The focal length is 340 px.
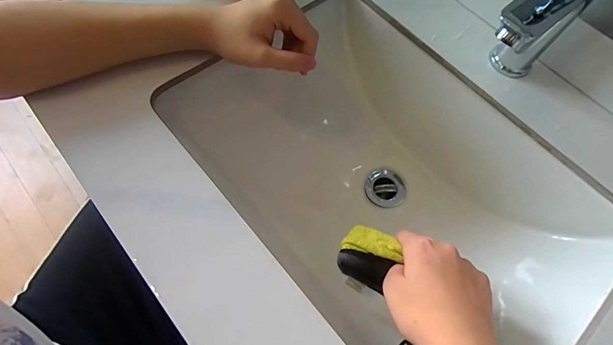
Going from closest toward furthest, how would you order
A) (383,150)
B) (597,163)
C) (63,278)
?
(597,163) → (383,150) → (63,278)

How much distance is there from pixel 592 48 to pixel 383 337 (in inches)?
15.08

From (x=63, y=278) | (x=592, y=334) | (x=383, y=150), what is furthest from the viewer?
(x=63, y=278)

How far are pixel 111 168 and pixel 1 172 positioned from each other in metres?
1.345

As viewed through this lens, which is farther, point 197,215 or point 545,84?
point 545,84

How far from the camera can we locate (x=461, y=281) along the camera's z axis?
286mm

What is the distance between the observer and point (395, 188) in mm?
491

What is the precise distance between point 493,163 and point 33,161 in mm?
1507

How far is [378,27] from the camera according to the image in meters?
0.450

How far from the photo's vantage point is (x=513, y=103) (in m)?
0.383

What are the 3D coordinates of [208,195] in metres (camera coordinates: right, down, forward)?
(-0.090, 0.021, 0.316)

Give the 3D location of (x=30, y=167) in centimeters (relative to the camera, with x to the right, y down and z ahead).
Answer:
(-102.6, -1.9, 127.0)

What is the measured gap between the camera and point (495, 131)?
16.82 inches

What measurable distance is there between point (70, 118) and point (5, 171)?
1279 mm

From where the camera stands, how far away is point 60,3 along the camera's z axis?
334 millimetres

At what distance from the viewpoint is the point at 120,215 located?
0.995 ft

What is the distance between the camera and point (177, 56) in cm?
36.9

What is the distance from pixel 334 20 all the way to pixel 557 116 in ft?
0.949

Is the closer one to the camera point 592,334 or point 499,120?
point 592,334

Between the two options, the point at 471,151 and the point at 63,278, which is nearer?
the point at 471,151

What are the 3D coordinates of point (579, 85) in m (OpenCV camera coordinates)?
(0.317, -0.101, 0.398)

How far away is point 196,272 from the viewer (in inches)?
11.56

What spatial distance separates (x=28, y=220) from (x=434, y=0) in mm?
1463
